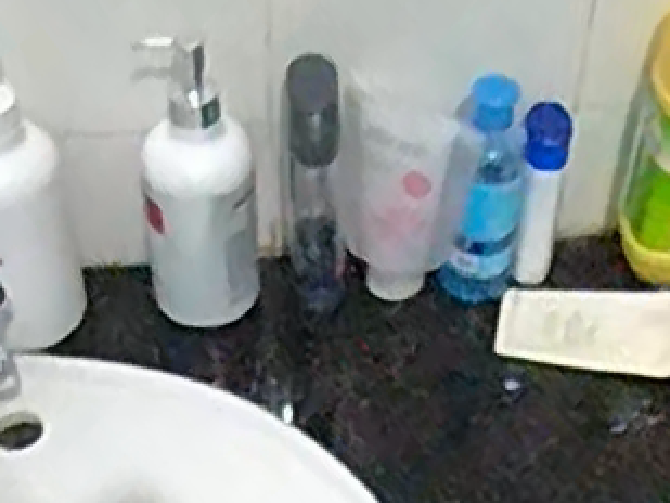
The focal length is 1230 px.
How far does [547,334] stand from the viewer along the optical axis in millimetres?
785

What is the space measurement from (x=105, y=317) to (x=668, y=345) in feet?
1.205

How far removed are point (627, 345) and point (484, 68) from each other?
0.658 ft

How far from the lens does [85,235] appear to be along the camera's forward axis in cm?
80.6

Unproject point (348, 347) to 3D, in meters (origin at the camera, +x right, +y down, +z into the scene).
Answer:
(0.009, 0.064, 0.818)

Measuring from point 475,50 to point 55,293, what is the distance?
0.291 metres

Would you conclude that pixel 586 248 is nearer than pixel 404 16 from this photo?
No

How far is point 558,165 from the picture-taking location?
754 millimetres

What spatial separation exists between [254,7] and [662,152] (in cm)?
26.0

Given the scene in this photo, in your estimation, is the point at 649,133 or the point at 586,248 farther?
the point at 586,248

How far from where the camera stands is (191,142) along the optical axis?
0.707 m

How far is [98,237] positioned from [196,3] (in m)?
0.193

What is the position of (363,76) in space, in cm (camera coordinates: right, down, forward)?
(1.7, -10.6, 74.2)

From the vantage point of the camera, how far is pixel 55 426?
0.721 meters

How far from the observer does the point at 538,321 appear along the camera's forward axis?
789 mm

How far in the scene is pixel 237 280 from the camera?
0.780m

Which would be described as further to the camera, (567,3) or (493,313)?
(493,313)

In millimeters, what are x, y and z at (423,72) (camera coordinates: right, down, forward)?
(54, -109, 742)

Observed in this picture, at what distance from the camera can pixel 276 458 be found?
27.44 inches

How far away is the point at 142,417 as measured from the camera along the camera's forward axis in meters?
0.719

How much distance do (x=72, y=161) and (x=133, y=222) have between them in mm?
60
